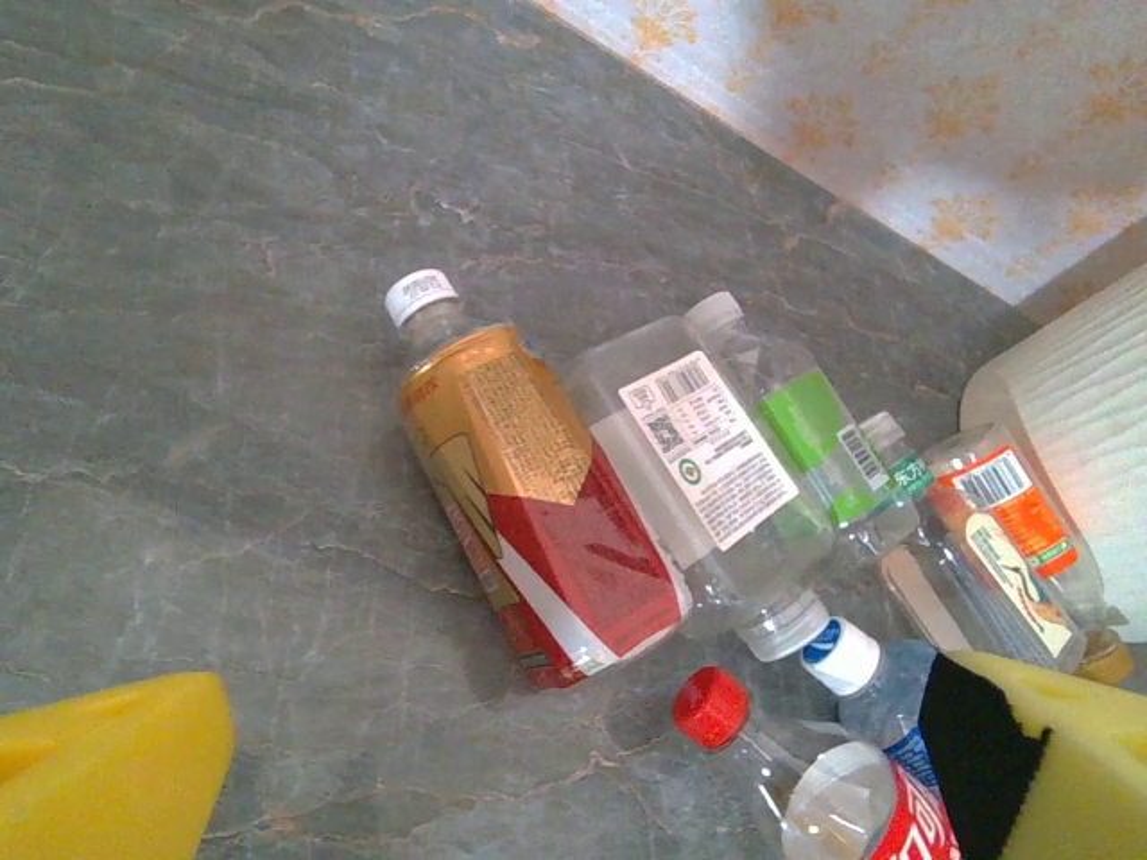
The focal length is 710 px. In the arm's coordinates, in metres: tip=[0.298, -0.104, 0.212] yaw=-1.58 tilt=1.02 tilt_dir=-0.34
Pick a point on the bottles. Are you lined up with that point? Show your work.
Bottles: pixel (538, 520)
Where the gripper would land if lowered straight down: (328, 762)
Error right in the image ≈ 0.054 m
Error up in the image ≈ 0.080 m
Image right, in the arm's axes = (cos(yaw), sin(yaw)) = (cos(-1.58), sin(-1.58)) = (-0.009, -1.000)
Image up, in the arm's axes = (-sin(yaw), cos(yaw)) = (1.000, -0.009)
Move = error right × image right + error up × image up = 0.054 × (-0.009, -1.000) + 0.080 × (1.000, -0.009) = (0.080, -0.055) m
Target = tip + move = (0.298, -0.104) + (0.080, -0.055) = (0.378, -0.159) m
Length of the move = √(0.080² + (-0.055)²) = 0.097 m
Lined up (within 0.02 m)? 0.097 ≥ 0.02, so no
